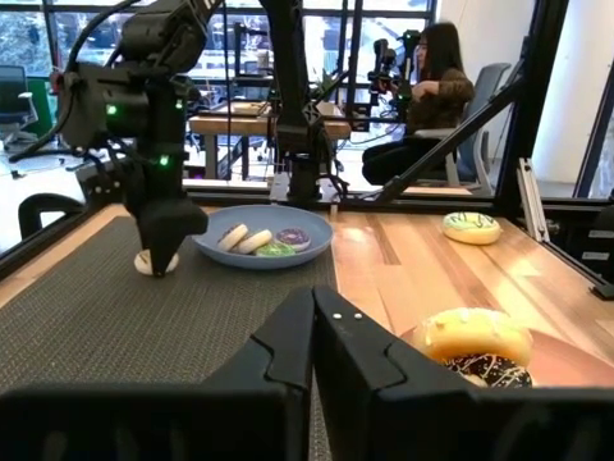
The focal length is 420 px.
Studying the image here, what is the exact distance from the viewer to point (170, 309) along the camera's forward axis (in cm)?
42.9

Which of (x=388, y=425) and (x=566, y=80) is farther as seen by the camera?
(x=566, y=80)

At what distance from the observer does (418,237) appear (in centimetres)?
67.4

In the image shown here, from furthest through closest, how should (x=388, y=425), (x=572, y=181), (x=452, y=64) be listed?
(x=572, y=181) → (x=452, y=64) → (x=388, y=425)

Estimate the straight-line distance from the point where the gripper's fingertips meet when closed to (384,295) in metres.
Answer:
0.39

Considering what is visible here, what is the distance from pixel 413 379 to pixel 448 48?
2.60 metres

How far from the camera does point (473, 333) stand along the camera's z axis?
0.30 m

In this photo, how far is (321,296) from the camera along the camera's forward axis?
99mm

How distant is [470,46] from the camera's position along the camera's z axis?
3858 mm

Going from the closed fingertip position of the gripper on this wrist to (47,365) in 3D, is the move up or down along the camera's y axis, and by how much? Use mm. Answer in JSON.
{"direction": "down", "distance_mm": 94}

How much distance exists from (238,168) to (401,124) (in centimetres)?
142.2

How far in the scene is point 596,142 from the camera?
3.16 metres

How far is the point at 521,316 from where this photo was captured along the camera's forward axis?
0.46 meters

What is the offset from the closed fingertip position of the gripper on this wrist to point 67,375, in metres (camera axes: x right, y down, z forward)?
(-0.198, 0.099, 0.213)

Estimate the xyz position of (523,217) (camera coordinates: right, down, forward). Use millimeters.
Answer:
(388, -24, 773)

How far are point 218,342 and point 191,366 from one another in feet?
0.13

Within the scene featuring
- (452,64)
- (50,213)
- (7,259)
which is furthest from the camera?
(452,64)

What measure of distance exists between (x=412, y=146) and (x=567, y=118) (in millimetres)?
1938

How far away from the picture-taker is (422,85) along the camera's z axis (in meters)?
2.30

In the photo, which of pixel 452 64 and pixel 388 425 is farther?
pixel 452 64

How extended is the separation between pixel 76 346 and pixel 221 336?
13.2cm

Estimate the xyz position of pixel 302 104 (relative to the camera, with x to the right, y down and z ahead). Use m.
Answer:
(-0.008, -0.198, 0.658)

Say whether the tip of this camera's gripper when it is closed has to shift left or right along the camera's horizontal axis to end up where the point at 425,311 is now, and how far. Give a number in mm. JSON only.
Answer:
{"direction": "right", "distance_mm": 125}

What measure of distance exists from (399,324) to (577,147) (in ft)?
12.88

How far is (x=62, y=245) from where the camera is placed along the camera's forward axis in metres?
0.57

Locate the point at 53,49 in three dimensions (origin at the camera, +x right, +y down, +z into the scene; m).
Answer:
(-2.666, -1.902, 4.157)

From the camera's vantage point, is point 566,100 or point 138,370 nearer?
point 138,370
